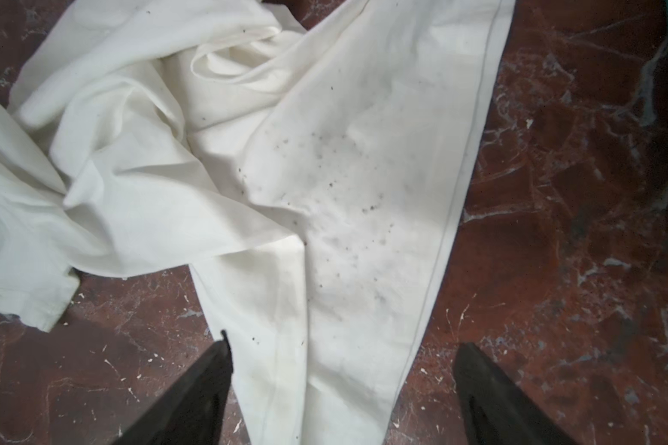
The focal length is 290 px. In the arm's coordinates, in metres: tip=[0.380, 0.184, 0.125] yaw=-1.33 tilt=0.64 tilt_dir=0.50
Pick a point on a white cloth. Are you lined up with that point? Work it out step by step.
White cloth: at (214, 138)
Where the gripper would land if it went straight down: (366, 290)
Gap right in the picture ≈ -0.122 m
Gap up in the picture ≈ 0.109 m
Picture right, in the arm's axes = (cos(yaw), sin(yaw)) = (cos(-1.33), sin(-1.33)) = (0.238, -0.971)
Picture up, in the arm's axes = (-sin(yaw), cos(yaw)) = (0.971, 0.238)
Move = gap right · picture right + gap up · picture up = -0.122 · (0.238, -0.971) + 0.109 · (0.971, 0.238) = (0.077, 0.144) m
Target = tip + move = (0.380, 0.184) + (0.077, 0.144) = (0.457, 0.328) m
Distance to move = √(0.077² + 0.144²) = 0.163 m
Lined up (within 0.02 m)? 0.163 ≥ 0.02, so no
